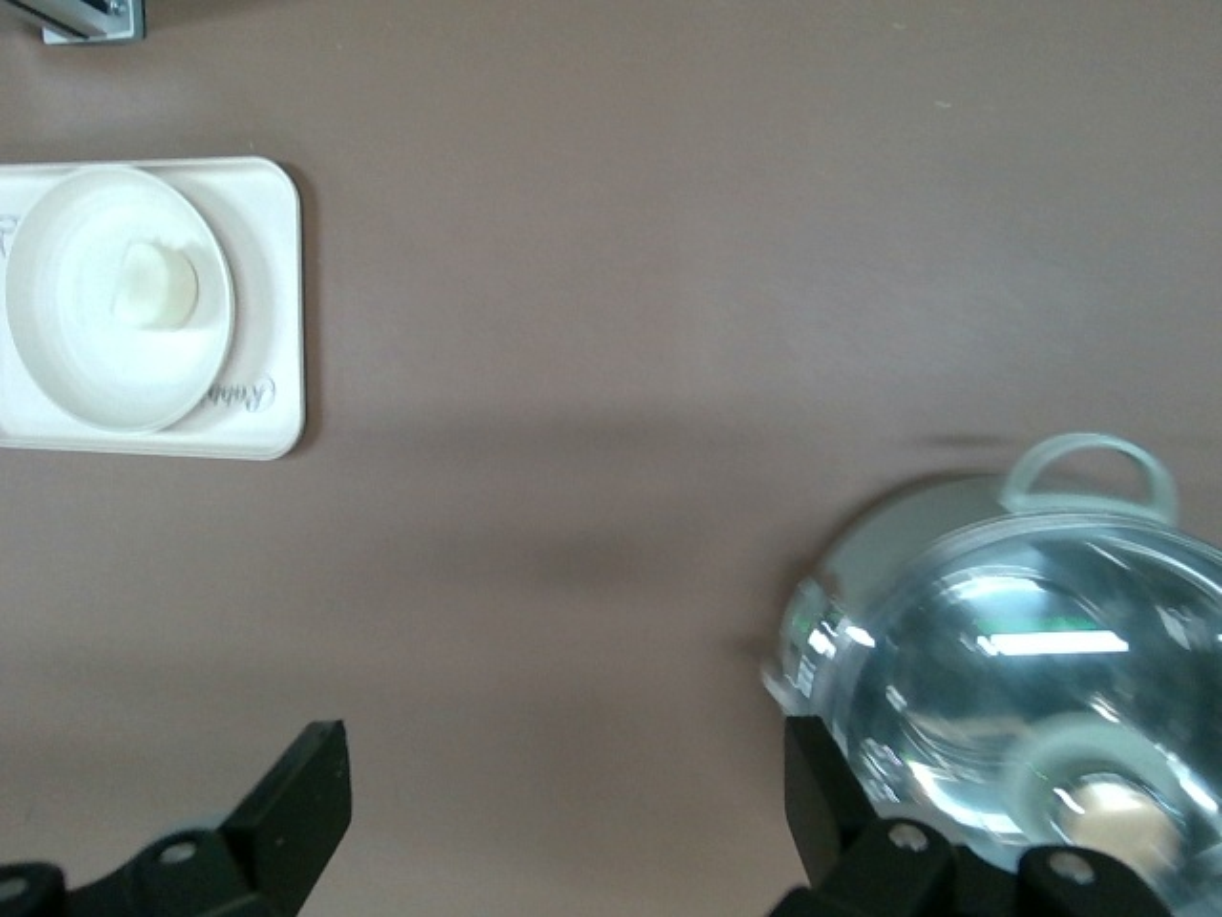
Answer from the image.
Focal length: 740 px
1 inch of clearance, enough for the bun? Write 1 for yes and 0 for no.
0

What's the distance from my viewpoint to the bun? (Unit: inches)
~22.2 inches.

Find the depth of the plate. (Unit: inches)
~23.1 inches.

In this picture, how far from the camera is the tray? (Unit: inches)
~22.1 inches.

